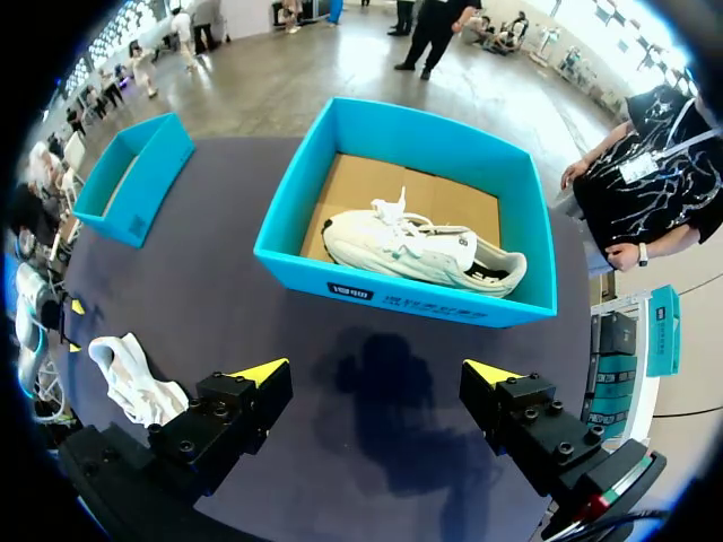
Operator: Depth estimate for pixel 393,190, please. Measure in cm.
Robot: 42.1 cm
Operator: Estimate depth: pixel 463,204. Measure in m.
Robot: 0.431 m
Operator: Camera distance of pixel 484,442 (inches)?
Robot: 12.3 in
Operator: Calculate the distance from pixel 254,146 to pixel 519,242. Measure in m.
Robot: 0.585 m
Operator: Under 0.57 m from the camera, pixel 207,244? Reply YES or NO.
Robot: YES
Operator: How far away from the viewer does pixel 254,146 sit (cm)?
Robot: 43.5 cm
